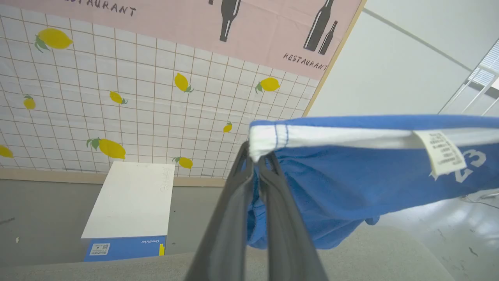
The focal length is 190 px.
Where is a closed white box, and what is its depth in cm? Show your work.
Pixel: (128, 203)
Edges: (92, 209), (169, 217)
Size in pixels = sqrt((169 - 92)**2 + (217 - 209)**2) = 77 px
Actual size ~ 22.2 cm
Distance from the camera = focal length * actual size / size in pixels = 190 * 22.2 / 77 = 54.8 cm
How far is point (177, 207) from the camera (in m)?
0.787
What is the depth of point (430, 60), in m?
0.982
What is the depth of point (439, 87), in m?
1.123
